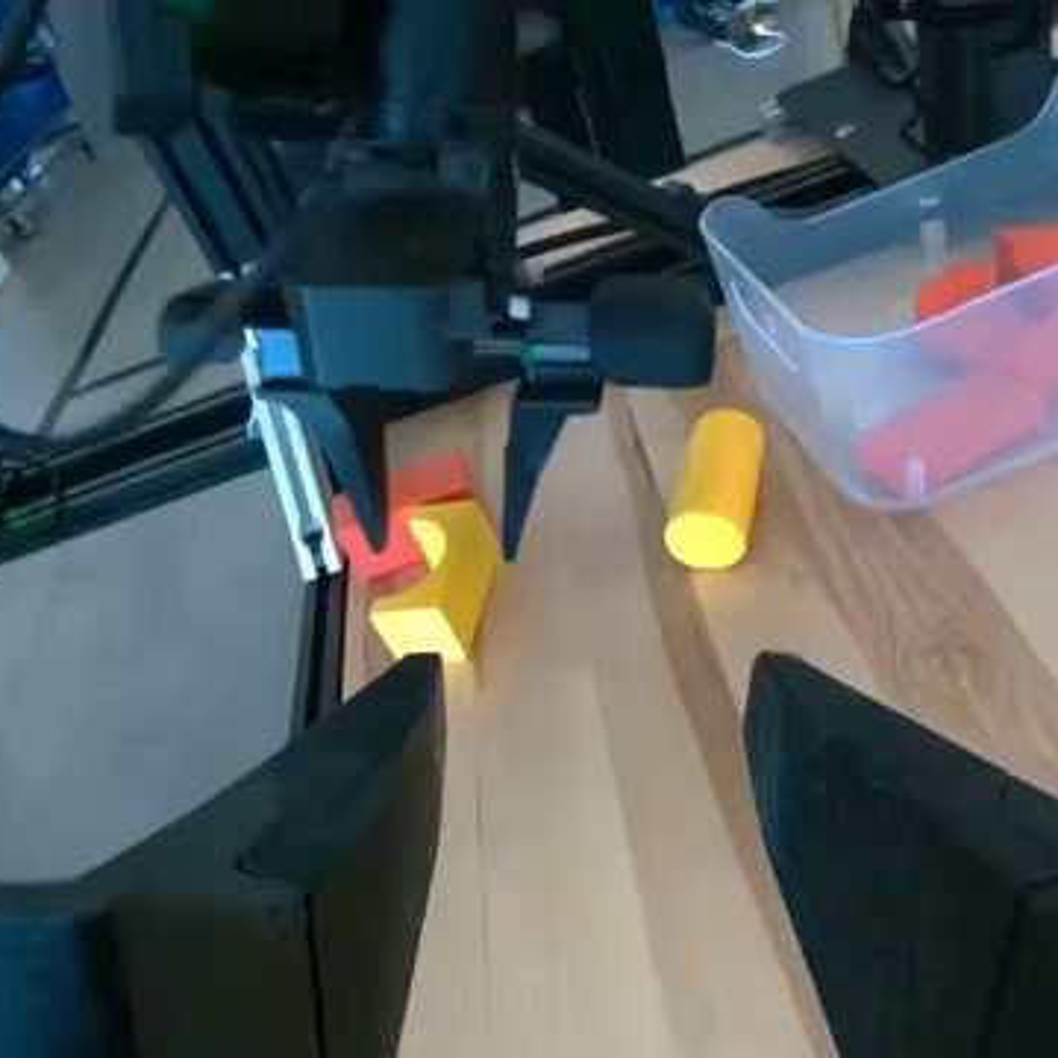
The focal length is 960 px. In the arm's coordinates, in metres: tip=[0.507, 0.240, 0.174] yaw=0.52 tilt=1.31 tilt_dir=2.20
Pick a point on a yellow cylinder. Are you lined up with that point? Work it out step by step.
Yellow cylinder: at (712, 486)
Where the gripper would land if lowered straight down: below the image
Offset right in the image ≈ 0.017 m
Offset up in the image ≈ 0.219 m
Image right, in the arm's axes = (cos(yaw), sin(yaw)) = (cos(0.52), sin(0.52)) = (0.868, 0.497)
Image up, in the arm's axes = (-sin(yaw), cos(yaw)) = (-0.497, 0.868)
Move = offset right × image right + offset up × image up = 0.017 × (0.868, 0.497) + 0.219 × (-0.497, 0.868) = (-0.094, 0.199) m
New position = tip + move = (0.507, 0.240) + (-0.094, 0.199) = (0.413, 0.439) m
Length of the move = √((-0.094)² + 0.199²) = 0.220 m
Lined up (within 0.02 m)? 0.220 ≥ 0.02, so no
